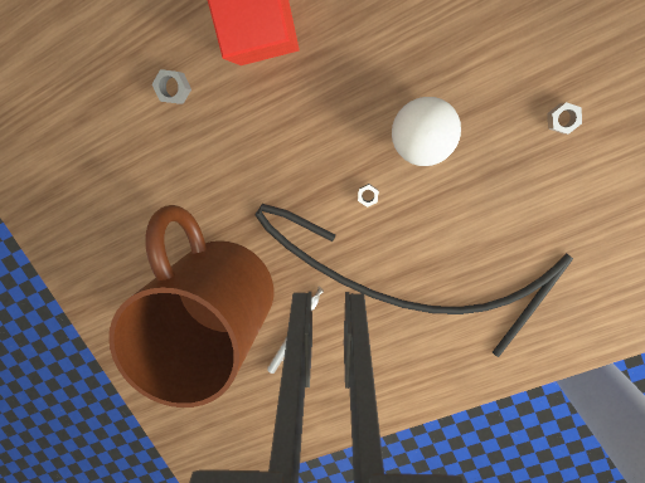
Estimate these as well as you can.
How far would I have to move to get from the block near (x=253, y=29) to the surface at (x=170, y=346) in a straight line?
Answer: 20.3 centimeters
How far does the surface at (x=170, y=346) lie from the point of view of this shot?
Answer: 28.4 centimeters
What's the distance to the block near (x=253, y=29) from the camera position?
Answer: 22.9 centimeters
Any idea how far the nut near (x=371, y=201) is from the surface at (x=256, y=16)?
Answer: 12.7 centimeters
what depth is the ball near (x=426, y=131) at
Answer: 23.4 centimeters
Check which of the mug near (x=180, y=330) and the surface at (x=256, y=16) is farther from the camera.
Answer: the mug near (x=180, y=330)
